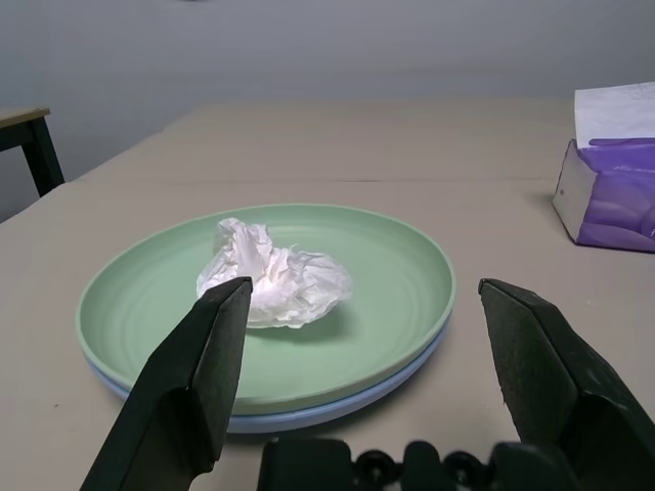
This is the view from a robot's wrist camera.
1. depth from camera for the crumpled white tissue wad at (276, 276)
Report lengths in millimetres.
About 193 millimeters.
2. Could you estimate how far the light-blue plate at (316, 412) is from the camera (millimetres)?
About 143 millimeters.
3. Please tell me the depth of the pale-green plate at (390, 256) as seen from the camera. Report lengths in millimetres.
Close to 243 millimeters.
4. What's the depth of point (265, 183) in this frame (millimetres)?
It's about 436 millimeters away.
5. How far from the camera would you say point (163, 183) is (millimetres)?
About 450 millimeters.
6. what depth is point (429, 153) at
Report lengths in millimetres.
It's 528 millimeters away.
